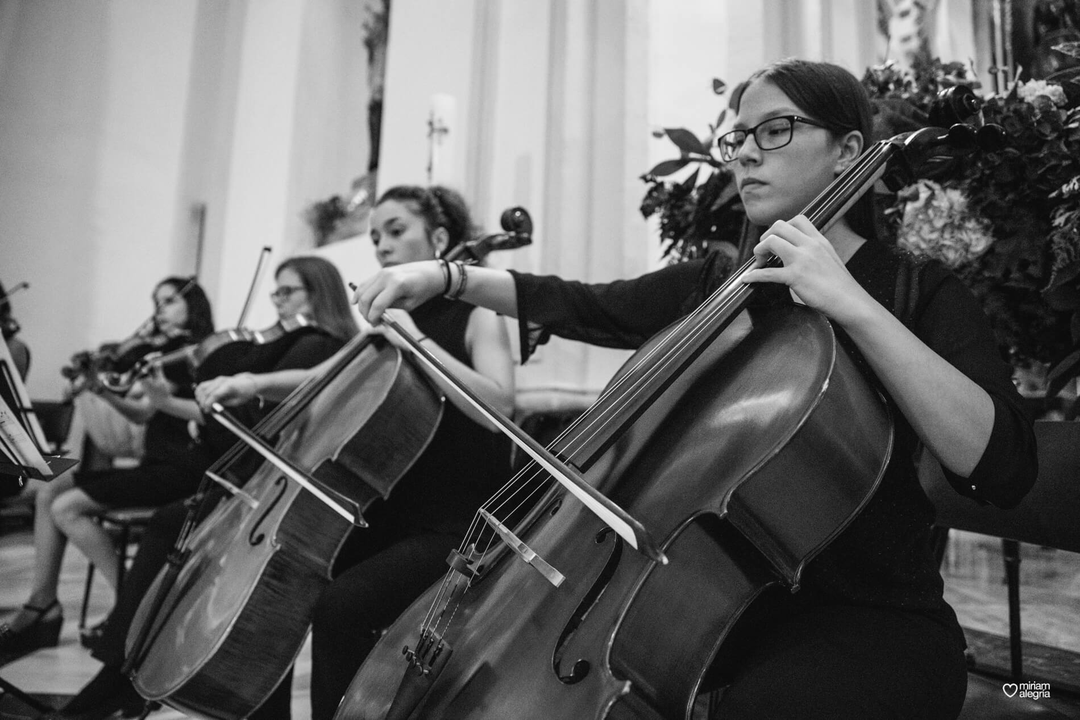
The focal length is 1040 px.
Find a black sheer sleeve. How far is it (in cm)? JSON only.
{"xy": [993, 375], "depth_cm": 119.6}
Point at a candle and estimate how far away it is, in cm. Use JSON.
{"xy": [441, 139], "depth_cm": 355.0}
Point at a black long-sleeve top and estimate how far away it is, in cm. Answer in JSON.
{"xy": [896, 501], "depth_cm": 125.4}
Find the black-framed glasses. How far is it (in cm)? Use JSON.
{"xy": [761, 135], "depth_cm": 137.8}
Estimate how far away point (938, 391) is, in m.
1.14
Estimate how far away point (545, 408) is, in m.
2.74
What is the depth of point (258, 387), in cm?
230.9
